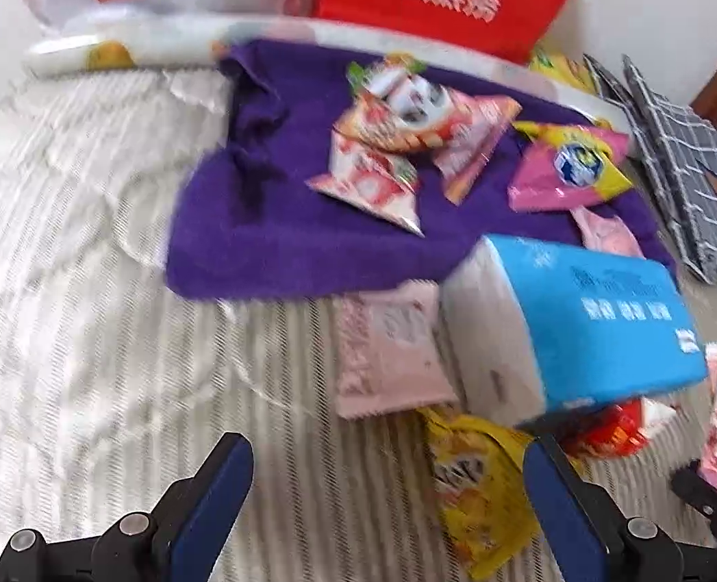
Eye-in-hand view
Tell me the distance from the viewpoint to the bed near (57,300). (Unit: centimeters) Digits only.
17.6

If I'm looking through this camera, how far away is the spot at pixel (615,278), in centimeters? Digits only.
19.5

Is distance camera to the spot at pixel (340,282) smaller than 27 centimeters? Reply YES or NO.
YES

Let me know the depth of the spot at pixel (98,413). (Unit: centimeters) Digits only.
15.4

